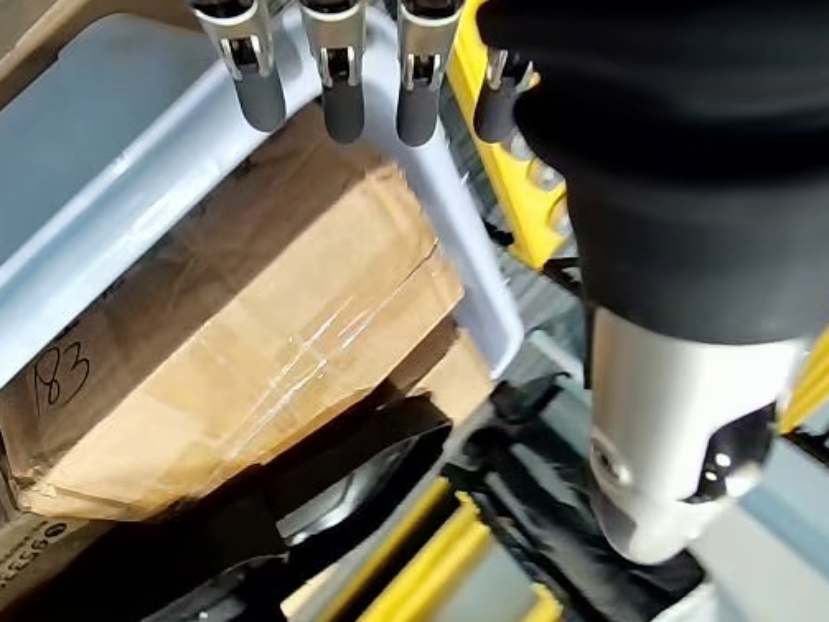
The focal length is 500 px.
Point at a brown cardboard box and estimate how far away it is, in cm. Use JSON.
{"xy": [302, 281], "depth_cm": 22.8}
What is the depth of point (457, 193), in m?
0.278
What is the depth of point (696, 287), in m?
0.072
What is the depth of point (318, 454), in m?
0.325
